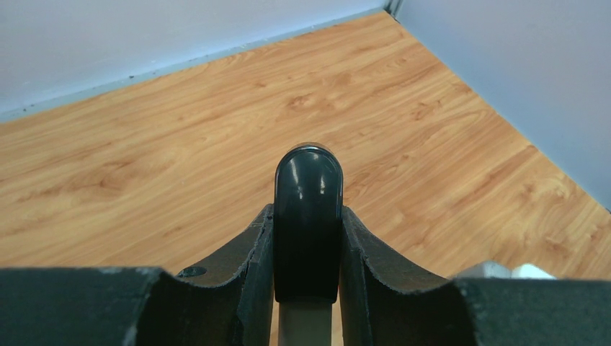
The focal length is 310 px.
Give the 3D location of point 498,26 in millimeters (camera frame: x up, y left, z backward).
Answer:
(299, -376, -616)

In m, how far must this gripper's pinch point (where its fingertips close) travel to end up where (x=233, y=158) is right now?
0.337

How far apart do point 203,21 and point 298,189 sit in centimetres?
51.4

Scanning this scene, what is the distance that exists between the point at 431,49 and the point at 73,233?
2.597ft

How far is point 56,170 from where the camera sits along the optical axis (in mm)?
405

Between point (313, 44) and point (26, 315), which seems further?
point (313, 44)

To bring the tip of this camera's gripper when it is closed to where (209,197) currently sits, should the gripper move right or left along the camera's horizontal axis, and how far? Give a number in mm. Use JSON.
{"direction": "left", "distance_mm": 138}

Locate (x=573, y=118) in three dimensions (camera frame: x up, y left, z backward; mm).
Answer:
(109, -498, -585)

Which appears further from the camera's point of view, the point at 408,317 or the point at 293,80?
the point at 293,80

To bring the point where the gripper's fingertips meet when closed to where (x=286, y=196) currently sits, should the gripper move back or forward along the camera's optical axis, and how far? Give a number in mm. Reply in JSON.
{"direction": "back", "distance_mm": 30}

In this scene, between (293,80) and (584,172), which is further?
(584,172)

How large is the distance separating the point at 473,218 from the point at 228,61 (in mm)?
497

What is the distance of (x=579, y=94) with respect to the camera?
22.06 inches

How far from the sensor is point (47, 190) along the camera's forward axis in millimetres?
390

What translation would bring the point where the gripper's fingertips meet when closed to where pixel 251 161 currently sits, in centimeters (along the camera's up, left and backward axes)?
(3.8, 8.8, -31.7)

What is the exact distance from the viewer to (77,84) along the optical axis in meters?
0.476

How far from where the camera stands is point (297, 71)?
58.5 cm

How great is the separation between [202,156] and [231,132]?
0.061 meters

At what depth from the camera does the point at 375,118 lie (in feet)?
1.833

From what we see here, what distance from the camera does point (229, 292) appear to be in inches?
2.22

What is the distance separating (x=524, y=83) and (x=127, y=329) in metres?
0.774

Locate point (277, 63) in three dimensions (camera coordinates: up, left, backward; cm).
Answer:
(21.0, 6.3, -58.4)

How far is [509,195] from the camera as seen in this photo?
1.727ft

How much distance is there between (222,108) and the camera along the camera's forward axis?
1.665 ft

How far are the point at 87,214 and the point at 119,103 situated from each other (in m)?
0.185

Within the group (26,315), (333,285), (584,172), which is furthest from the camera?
(584,172)

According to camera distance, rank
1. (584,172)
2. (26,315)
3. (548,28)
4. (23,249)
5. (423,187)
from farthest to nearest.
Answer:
(584,172) > (548,28) > (423,187) > (23,249) > (26,315)
